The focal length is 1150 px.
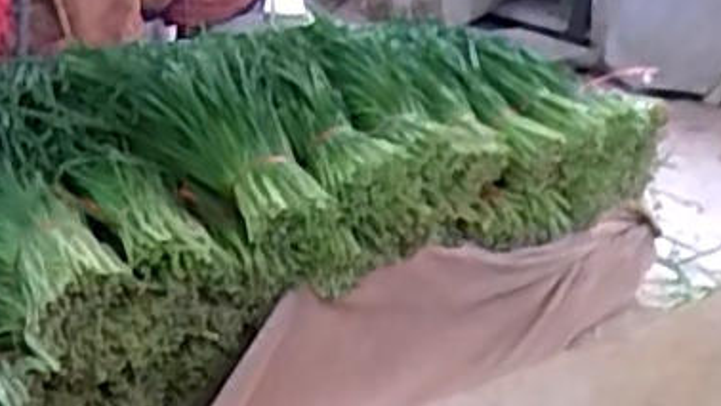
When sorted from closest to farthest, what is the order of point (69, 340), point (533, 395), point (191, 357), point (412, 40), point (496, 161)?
point (533, 395) → point (69, 340) → point (191, 357) → point (496, 161) → point (412, 40)

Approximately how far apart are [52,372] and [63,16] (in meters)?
0.89

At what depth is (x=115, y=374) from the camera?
4.368 feet

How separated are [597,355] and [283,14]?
1525 millimetres

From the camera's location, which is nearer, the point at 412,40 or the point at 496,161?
the point at 496,161

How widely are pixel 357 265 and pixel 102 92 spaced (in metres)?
0.41

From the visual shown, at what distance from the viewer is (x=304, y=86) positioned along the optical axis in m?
1.56

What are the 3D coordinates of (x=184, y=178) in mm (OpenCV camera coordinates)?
(-219, -31, 1421)

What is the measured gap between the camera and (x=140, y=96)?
58.75 inches

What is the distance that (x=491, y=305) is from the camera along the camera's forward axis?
5.501 feet

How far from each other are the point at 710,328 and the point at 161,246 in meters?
0.59

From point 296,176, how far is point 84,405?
1.187 feet

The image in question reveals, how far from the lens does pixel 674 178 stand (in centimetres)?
246.5

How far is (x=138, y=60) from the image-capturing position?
1.57 metres

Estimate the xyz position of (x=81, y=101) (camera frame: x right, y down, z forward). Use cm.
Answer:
(-37.1, -13.4, 151.5)

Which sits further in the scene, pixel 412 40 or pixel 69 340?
pixel 412 40

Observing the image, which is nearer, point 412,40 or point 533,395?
point 533,395

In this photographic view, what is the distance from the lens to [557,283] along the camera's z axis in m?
1.73

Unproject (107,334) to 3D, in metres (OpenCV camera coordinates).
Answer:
(-0.286, 0.149, 1.300)

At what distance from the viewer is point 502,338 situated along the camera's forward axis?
5.658ft

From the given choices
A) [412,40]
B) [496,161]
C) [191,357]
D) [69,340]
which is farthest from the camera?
[412,40]

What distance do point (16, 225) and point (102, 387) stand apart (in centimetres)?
21.3

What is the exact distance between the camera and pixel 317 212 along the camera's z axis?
138.9cm
